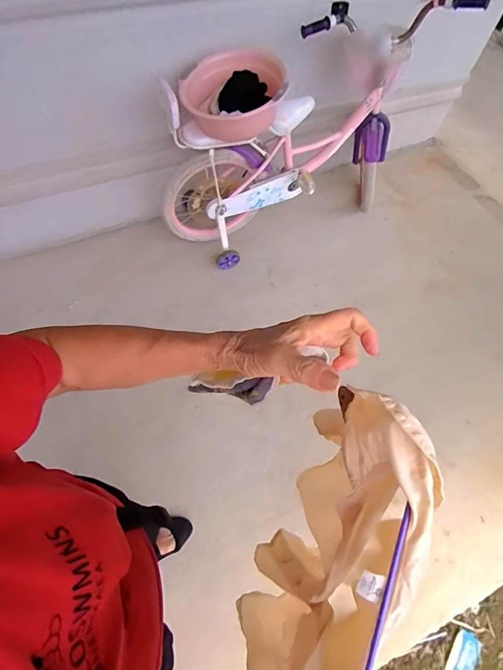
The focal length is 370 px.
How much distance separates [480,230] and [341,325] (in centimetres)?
191.6

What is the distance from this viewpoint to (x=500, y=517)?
4.062 ft

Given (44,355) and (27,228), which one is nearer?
(44,355)

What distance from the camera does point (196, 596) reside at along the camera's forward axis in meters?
1.102

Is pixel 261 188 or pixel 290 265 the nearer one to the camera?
pixel 261 188

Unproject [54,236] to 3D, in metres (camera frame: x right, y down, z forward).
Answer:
(-0.818, -0.409, 1.541)

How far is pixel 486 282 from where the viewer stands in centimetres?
163.9

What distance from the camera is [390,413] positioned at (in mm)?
278

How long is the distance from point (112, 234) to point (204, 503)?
1166mm

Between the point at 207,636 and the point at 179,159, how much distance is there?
164.1 cm

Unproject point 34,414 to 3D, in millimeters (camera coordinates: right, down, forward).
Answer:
(-188, 69, 322)

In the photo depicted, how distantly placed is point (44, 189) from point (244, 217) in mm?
775

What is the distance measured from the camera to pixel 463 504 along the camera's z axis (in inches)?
49.14

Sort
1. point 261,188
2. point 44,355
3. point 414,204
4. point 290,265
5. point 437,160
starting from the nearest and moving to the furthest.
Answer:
point 44,355
point 261,188
point 290,265
point 414,204
point 437,160

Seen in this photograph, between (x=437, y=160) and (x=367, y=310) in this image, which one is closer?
(x=367, y=310)

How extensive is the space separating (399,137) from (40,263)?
6.227ft

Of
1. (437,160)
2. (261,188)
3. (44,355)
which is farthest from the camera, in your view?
(437,160)

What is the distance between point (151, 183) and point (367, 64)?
1.019 metres

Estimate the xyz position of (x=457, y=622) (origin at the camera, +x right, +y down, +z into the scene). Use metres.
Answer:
(0.645, 0.903, 1.165)

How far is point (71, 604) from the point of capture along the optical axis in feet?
0.860

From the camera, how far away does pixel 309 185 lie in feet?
4.667

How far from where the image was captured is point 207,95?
1.212 metres

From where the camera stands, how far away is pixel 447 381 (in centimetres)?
141.0
